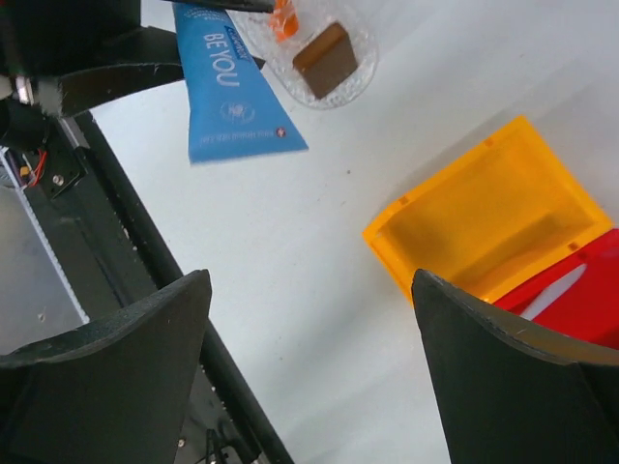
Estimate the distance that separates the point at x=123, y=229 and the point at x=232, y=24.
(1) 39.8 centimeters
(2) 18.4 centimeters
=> 1
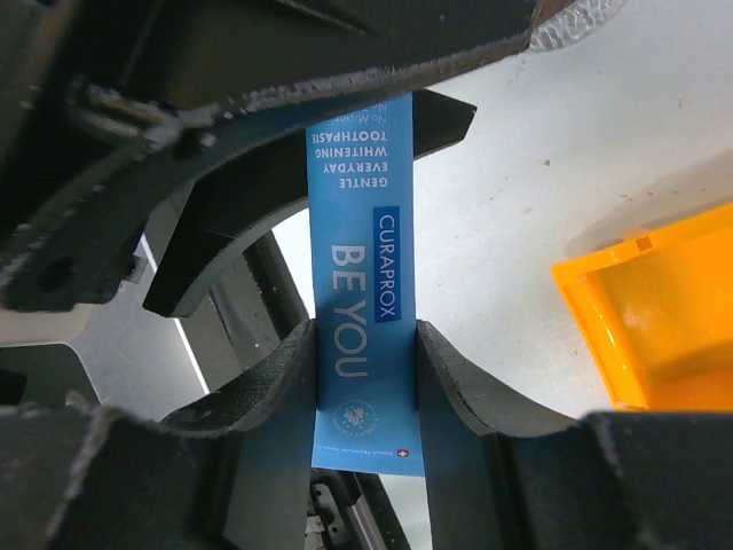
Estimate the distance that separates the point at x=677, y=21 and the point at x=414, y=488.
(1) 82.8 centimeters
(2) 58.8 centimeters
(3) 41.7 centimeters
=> 3
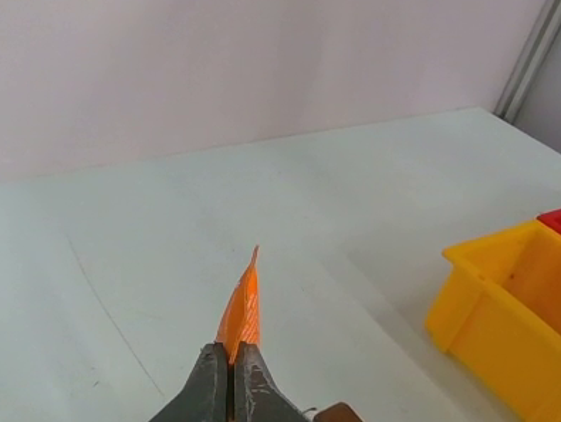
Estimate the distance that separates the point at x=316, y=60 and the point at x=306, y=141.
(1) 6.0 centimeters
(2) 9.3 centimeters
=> 2
